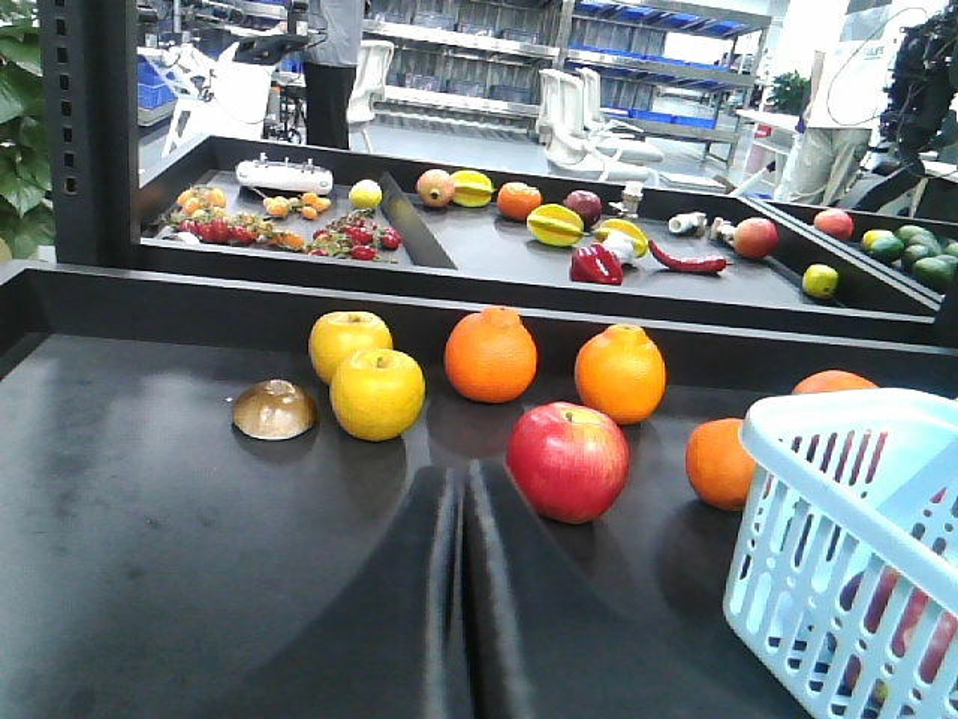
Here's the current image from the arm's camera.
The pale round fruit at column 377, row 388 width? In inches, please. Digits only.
3.4

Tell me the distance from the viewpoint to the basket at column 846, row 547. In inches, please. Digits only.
16.6

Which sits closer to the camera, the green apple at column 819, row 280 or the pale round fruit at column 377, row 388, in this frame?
pale round fruit

